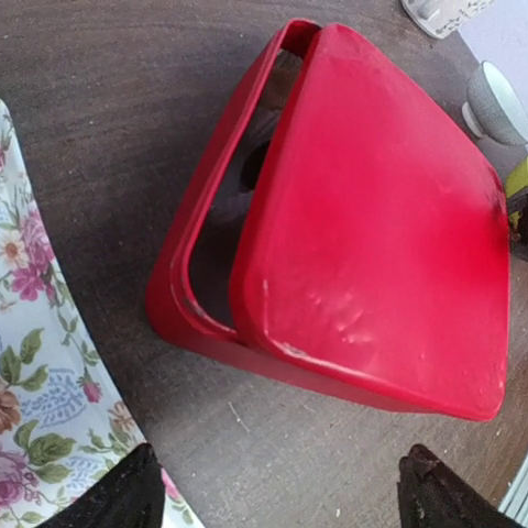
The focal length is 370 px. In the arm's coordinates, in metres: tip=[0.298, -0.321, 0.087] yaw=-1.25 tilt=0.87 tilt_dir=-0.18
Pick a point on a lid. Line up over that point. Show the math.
Lid: at (370, 274)
Spot straight below the gripper: (197, 433)
Offset right in the picture: about 0.038 m
Offset up in the picture: about 0.062 m
Picture right, in the arm's axes = (cos(yaw), sin(yaw)) = (cos(-1.25), sin(-1.25)) = (0.315, -0.949)
Picture up, in the arm's axes = (-sin(yaw), cos(yaw)) = (0.949, 0.315)
Move = offset right * picture right + offset up * picture up = 0.038 * (0.315, -0.949) + 0.062 * (0.949, 0.315) = (0.071, -0.017) m
New position = tip + move = (0.298, -0.321) + (0.071, -0.017) = (0.369, -0.338) m
Length of the move = sqrt(0.071^2 + (-0.017)^2) = 0.073 m
Lined up already (within 0.02 m)? 0.073 >= 0.02, so no
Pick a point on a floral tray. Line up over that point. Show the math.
Floral tray: at (28, 417)
Spot straight below the gripper: (197, 433)
Offset right in the picture: about -0.076 m
Offset up in the picture: about 0.002 m
Picture right, in the arm's axes = (cos(yaw), sin(yaw)) = (cos(-1.25), sin(-1.25)) = (0.315, -0.949)
Picture up, in the arm's axes = (-sin(yaw), cos(yaw)) = (0.949, 0.315)
Move = offset right * picture right + offset up * picture up = -0.076 * (0.315, -0.949) + 0.002 * (0.949, 0.315) = (-0.022, 0.073) m
New position = tip + move = (0.298, -0.321) + (-0.022, 0.073) = (0.276, -0.248) m
Length of the move = sqrt((-0.022)^2 + 0.073^2) = 0.076 m
Lined up already (within 0.02 m)? 0.076 >= 0.02, so no
